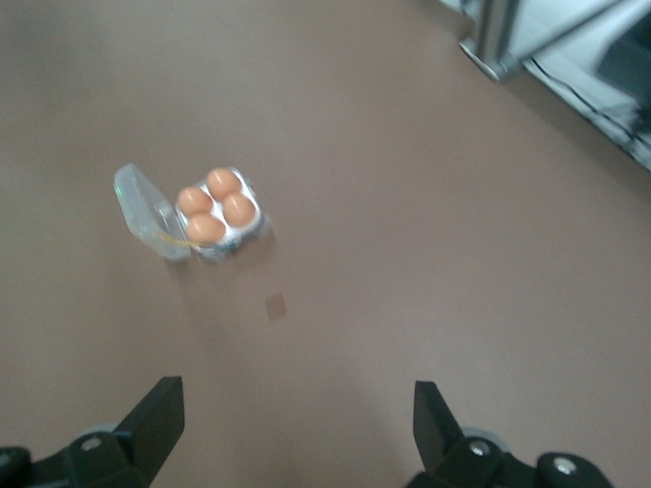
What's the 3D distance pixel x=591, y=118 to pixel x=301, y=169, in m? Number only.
0.380
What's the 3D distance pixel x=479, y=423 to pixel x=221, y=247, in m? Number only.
0.352
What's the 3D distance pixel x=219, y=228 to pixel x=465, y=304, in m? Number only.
0.304
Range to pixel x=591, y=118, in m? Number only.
0.495
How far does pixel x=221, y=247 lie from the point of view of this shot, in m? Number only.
0.496
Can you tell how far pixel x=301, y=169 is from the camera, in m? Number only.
0.552
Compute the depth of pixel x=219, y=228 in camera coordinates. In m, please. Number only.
0.486
